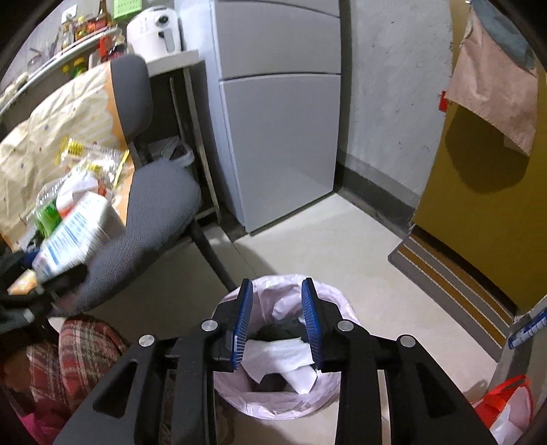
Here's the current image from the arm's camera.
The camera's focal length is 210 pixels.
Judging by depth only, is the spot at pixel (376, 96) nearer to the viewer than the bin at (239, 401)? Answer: nope
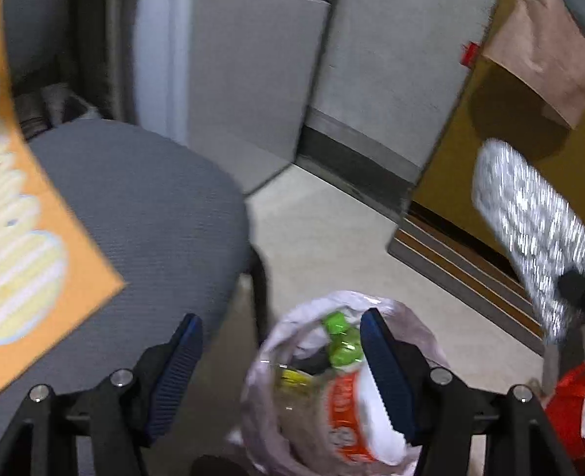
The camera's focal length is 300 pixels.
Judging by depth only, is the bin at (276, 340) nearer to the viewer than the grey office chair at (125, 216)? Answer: nope
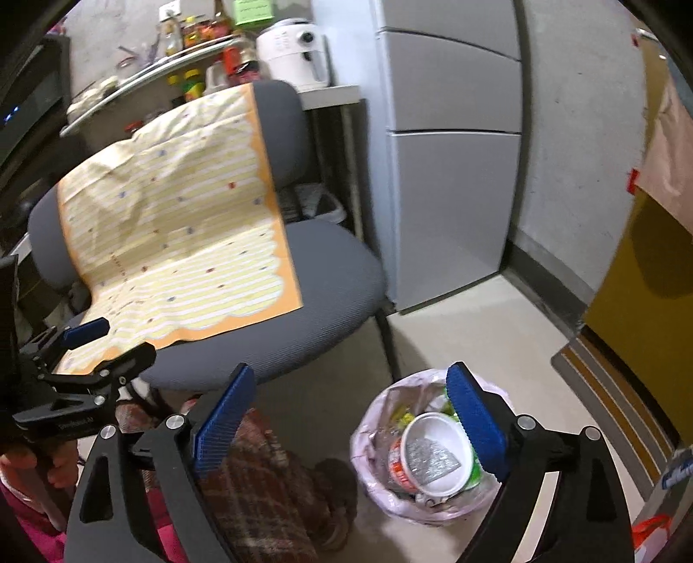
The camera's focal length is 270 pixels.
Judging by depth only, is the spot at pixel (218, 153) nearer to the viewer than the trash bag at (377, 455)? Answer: nope
